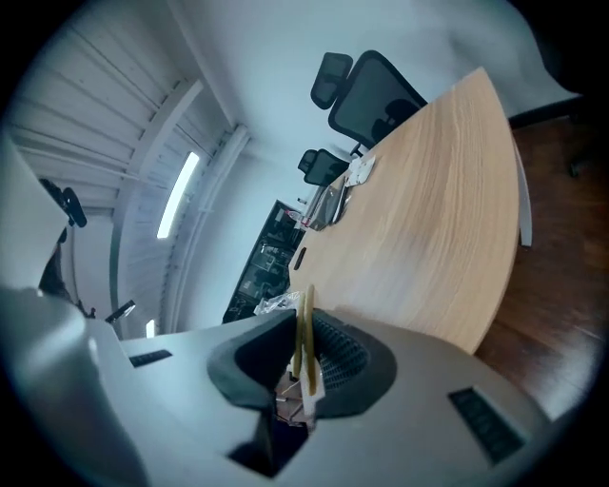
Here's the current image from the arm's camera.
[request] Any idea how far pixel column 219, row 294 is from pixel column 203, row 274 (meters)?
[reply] 0.62
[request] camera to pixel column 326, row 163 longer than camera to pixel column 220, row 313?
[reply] Nope
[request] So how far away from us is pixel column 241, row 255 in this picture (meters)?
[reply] 3.09
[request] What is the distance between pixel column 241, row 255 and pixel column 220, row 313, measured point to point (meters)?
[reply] 1.71
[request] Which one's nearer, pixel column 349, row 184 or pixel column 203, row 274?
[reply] pixel column 349, row 184
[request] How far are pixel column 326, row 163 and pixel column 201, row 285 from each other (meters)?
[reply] 3.76
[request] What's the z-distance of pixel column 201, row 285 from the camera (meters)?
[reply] 3.04
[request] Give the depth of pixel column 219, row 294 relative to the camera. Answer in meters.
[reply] 3.13
